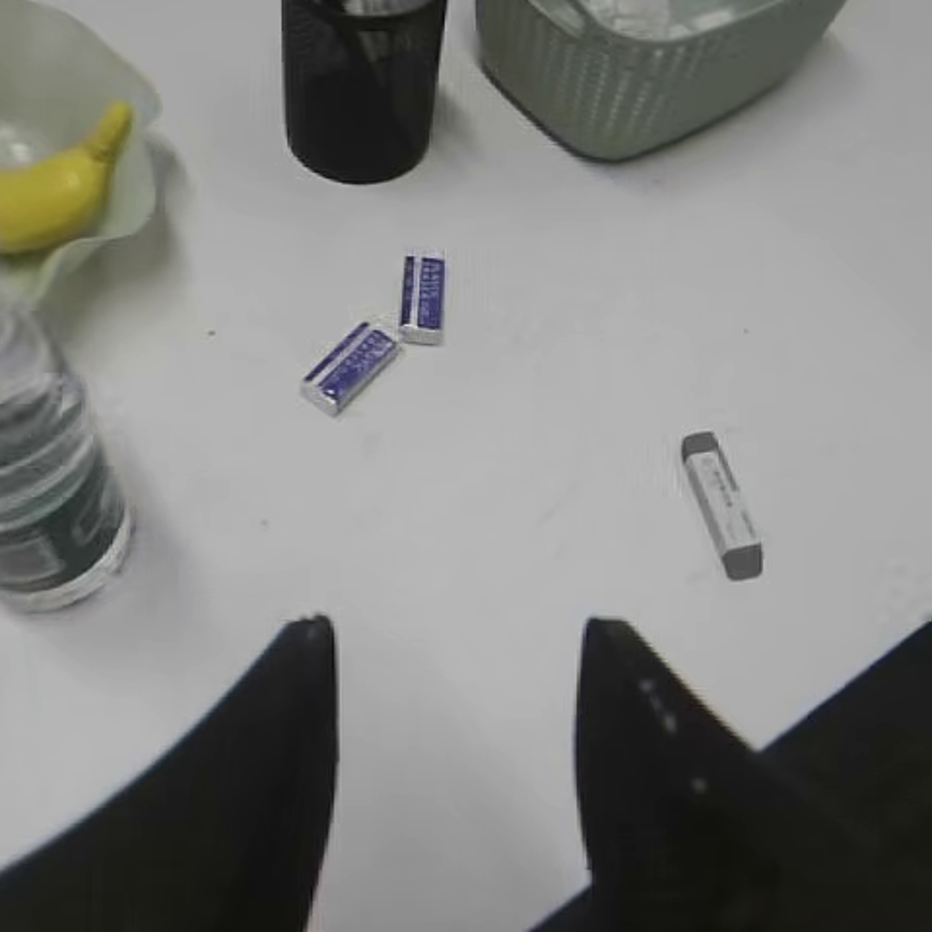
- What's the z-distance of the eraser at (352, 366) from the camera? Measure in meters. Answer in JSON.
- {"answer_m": 0.422}
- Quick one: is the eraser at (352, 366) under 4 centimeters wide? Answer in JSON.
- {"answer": true}
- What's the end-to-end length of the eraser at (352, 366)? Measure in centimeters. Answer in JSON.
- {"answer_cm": 4.8}
